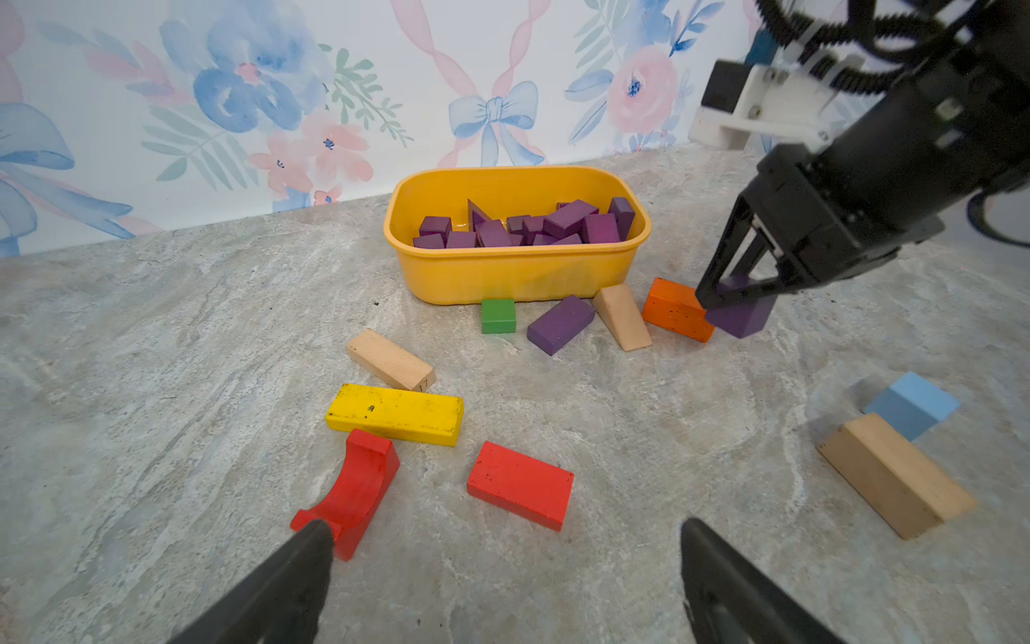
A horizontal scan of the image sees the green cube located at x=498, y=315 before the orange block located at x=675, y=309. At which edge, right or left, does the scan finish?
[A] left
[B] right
[B] right
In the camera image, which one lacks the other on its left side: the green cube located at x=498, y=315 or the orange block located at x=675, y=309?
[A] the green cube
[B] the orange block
[A] the green cube
